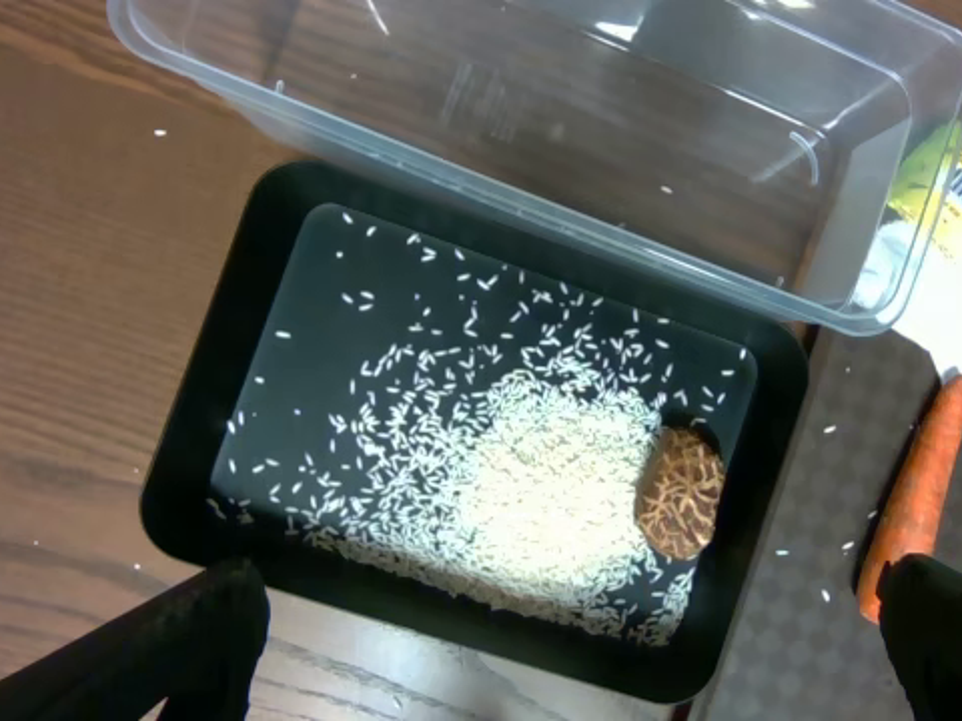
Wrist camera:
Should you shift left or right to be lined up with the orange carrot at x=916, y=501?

right

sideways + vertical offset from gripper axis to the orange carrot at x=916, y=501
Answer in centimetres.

17.5 to the right, 13.9 down

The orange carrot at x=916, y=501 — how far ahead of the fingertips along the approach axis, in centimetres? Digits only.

19.7

